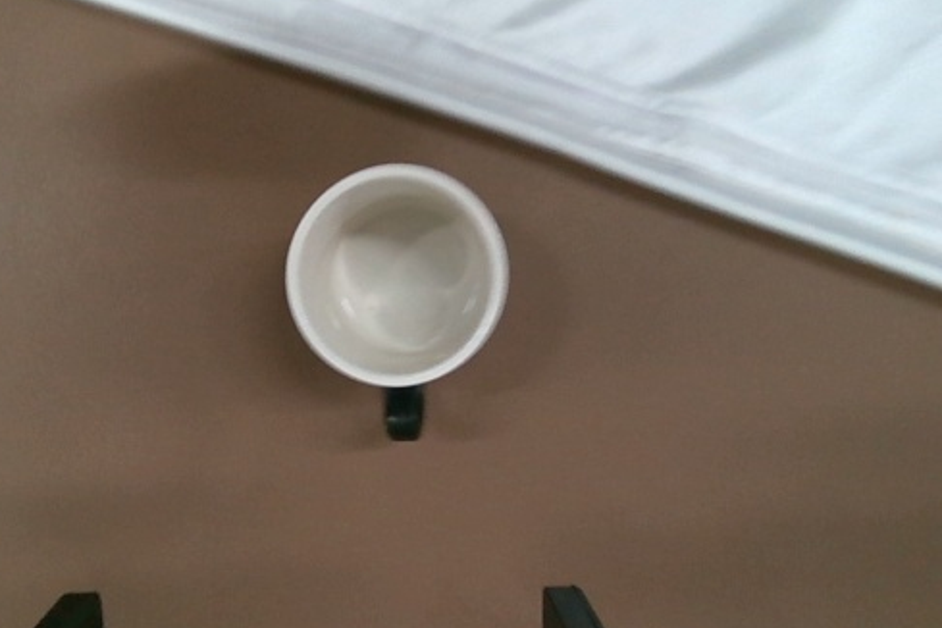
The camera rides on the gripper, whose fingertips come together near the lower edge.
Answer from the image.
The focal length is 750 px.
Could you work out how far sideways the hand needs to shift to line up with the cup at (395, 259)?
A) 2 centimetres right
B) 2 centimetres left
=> A
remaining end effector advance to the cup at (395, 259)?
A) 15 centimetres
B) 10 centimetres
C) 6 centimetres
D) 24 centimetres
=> D
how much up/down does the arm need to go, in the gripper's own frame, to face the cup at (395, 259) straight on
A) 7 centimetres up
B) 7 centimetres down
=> A
